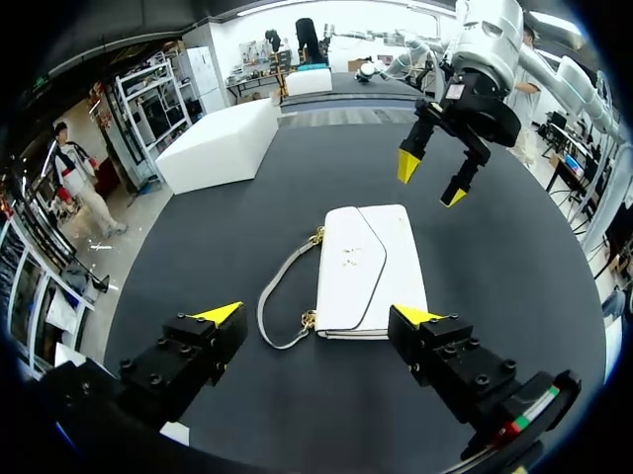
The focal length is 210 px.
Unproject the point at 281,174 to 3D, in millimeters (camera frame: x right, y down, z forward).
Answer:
(-94, -166, 545)

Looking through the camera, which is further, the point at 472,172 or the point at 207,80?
the point at 207,80

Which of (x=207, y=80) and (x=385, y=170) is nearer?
(x=385, y=170)

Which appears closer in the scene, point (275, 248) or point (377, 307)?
point (377, 307)

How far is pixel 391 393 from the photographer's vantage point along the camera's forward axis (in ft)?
0.659

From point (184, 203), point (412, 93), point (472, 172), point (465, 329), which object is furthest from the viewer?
point (412, 93)

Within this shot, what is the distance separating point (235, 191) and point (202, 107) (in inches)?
182.53

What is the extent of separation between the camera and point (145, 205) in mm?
2336

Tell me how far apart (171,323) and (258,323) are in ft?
0.800

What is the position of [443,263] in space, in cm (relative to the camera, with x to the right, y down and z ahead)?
(22.1, 4.8, 31.2)

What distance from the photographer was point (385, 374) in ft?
0.722

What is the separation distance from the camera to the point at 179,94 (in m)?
2.748

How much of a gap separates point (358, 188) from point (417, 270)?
26.5 centimetres

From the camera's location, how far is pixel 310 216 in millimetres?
424

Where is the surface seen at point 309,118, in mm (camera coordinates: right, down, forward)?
(-32, -535, 846)

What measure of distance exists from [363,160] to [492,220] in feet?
1.226

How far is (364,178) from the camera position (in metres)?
0.489

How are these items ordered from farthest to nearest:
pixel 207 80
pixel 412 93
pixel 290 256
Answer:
pixel 207 80 → pixel 412 93 → pixel 290 256

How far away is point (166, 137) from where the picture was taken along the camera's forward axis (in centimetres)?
272.5

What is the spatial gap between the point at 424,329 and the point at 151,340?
1.450 ft

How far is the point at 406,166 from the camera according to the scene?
23.1 cm

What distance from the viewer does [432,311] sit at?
0.869ft

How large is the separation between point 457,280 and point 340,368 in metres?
0.233
